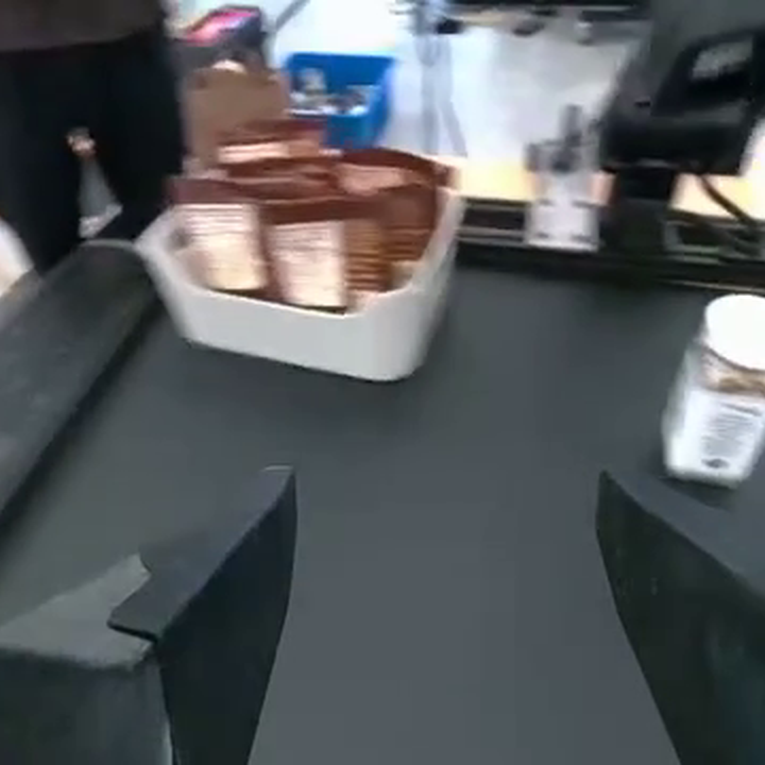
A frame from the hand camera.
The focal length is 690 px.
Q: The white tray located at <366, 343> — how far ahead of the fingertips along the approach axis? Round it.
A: 33cm from the fingertips.
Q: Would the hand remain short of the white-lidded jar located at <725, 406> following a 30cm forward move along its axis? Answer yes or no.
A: No
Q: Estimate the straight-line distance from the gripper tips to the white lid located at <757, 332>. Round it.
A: approx 30cm
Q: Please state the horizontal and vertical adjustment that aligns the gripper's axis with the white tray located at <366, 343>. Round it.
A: It's 2cm to the left and 7cm down.
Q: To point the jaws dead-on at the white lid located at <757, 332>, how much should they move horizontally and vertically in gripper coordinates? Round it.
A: Shift 18cm to the right and 3cm down.
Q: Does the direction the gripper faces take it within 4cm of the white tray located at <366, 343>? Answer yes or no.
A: No
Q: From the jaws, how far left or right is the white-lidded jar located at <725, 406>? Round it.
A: Looks like 17cm to the right.
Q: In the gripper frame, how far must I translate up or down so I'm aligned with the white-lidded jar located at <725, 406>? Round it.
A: It's 7cm down in the gripper's frame.
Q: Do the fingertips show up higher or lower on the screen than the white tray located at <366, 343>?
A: The fingertips are lower in the photo.
